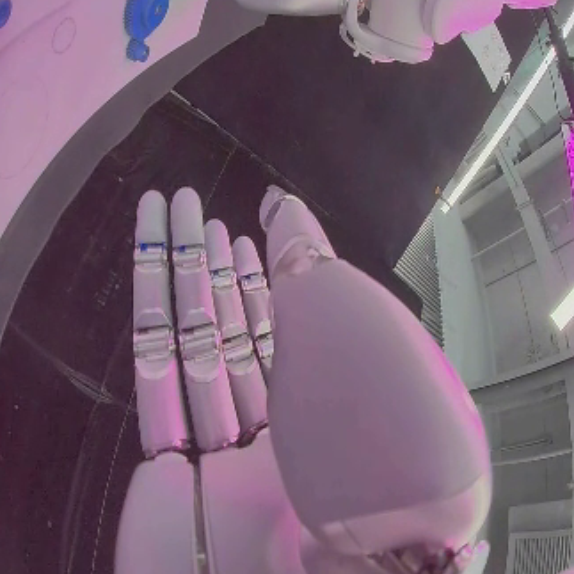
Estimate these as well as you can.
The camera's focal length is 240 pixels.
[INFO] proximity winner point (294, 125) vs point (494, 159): point (294, 125)
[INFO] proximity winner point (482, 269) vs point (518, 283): point (518, 283)
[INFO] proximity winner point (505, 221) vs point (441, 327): point (441, 327)
